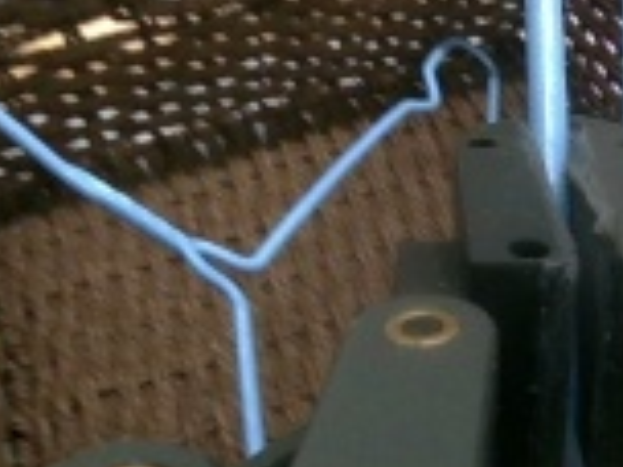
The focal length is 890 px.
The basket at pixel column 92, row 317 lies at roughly 0.33 m from the camera.
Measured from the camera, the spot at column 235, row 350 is 0.32 m away.
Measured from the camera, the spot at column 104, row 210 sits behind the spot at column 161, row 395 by 0.06 m.
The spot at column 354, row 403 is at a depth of 0.07 m.
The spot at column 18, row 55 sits 0.34 m from the camera.
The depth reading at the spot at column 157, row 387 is 0.31 m.
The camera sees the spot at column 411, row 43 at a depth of 0.41 m.
